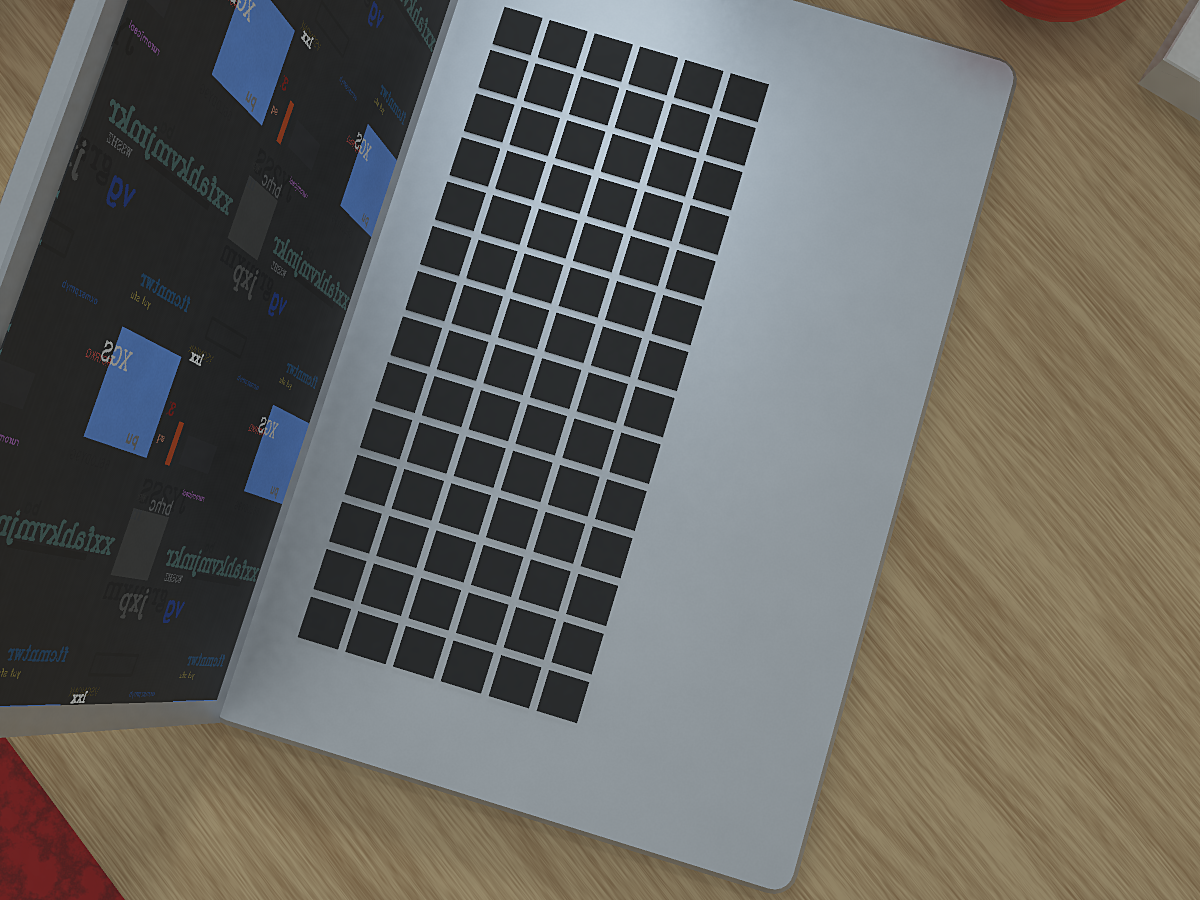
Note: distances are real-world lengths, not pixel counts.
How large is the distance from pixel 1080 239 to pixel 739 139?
14.5cm

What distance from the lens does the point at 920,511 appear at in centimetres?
53.5

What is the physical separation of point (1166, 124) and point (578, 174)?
24.3cm

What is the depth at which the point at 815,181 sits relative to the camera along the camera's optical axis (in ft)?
1.77

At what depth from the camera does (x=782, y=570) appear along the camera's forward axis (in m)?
0.52

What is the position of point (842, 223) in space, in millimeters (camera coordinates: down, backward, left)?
(-90, -537, -96)

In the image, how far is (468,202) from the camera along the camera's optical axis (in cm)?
53.5

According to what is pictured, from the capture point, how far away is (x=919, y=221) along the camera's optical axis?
0.54 meters

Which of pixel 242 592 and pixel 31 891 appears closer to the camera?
pixel 242 592

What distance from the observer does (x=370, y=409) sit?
0.53 meters

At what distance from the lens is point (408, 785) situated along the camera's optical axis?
1.708 ft

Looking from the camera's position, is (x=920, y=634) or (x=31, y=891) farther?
(x=31, y=891)

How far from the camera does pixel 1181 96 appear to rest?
1.794 ft

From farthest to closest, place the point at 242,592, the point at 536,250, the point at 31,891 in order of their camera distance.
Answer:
the point at 31,891 > the point at 536,250 > the point at 242,592

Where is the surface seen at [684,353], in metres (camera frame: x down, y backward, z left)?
(-0.038, -0.529, -0.033)

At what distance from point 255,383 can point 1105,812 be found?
357 mm

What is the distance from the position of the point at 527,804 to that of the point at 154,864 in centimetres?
14.5

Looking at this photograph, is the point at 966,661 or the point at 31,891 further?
the point at 31,891

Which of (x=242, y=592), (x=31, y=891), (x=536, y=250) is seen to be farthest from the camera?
(x=31, y=891)

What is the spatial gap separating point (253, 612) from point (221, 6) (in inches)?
9.12

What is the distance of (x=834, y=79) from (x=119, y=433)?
0.31 m

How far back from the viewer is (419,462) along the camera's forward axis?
523 mm

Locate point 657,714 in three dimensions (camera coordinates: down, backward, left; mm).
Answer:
(100, -513, -22)
